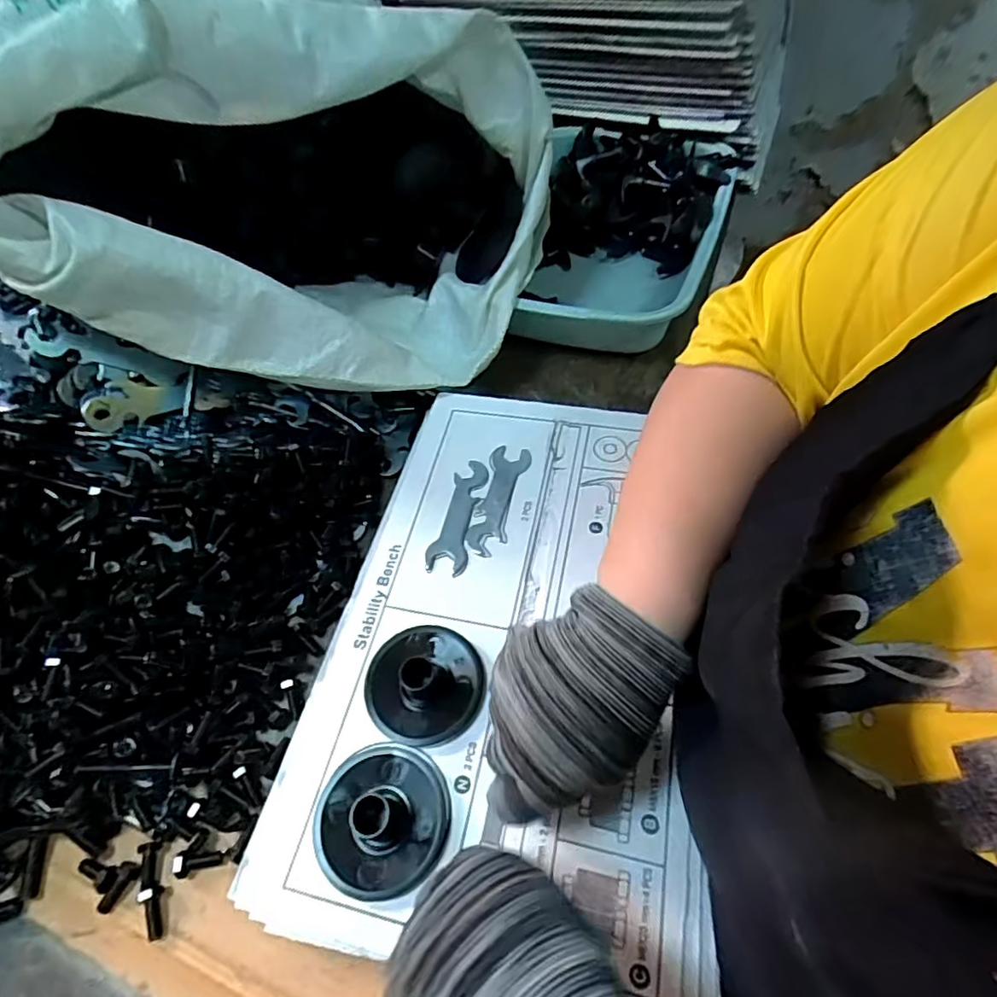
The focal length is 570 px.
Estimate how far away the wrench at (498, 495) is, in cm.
42.6
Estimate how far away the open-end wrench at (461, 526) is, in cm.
41.5
